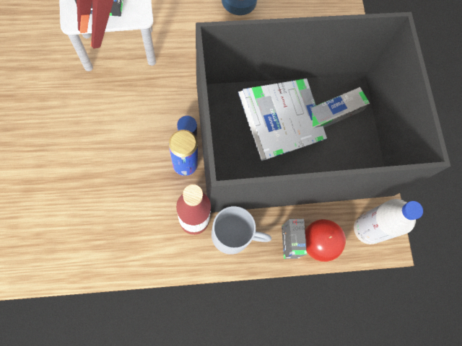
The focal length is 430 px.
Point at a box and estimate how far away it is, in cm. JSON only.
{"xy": [294, 238], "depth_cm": 80.8}
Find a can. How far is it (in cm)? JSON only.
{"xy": [184, 152], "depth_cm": 78.9}
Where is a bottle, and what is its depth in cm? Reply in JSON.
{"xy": [387, 220], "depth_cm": 76.3}
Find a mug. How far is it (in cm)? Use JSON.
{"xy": [235, 231], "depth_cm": 88.6}
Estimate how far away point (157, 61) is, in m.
0.985
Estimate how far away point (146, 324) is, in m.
1.573
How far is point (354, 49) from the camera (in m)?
0.897
